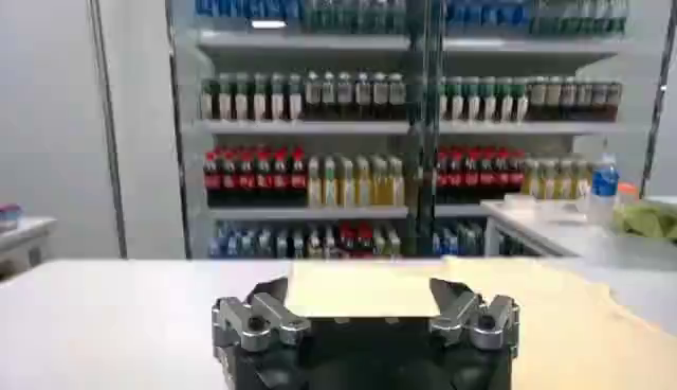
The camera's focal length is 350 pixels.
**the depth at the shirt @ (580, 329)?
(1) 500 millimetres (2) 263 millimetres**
1

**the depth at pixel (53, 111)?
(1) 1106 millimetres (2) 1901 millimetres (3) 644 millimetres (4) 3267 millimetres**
2

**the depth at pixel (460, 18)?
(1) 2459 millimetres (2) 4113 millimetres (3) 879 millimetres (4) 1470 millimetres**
4

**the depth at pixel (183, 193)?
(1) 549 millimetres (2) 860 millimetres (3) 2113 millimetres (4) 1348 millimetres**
4

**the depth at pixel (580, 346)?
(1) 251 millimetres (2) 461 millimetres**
2

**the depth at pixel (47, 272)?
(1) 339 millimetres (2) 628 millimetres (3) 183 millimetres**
2

